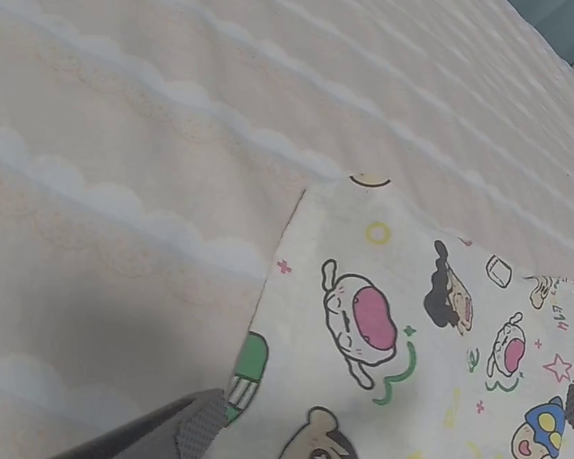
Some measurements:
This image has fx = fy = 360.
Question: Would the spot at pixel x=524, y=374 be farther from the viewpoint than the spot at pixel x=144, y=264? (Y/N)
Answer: Y

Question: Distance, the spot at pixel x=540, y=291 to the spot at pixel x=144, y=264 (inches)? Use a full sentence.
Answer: A straight line from the spot at pixel x=540, y=291 to the spot at pixel x=144, y=264 would be 11.2 inches long.

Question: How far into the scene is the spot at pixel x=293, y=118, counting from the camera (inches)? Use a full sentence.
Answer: In camera coordinates, the spot at pixel x=293, y=118 has a depth of 8.9 inches.

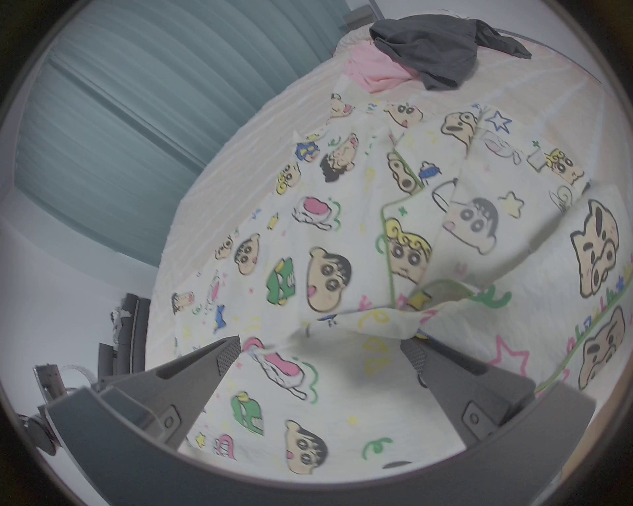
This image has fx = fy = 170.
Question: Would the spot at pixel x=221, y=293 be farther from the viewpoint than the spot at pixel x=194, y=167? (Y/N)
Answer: N

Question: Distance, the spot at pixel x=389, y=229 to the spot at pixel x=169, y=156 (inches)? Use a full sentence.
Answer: A straight line from the spot at pixel x=389, y=229 to the spot at pixel x=169, y=156 would be 66.2 inches long.

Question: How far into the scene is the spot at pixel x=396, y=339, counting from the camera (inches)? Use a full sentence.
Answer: In camera coordinates, the spot at pixel x=396, y=339 has a depth of 3.5 inches.

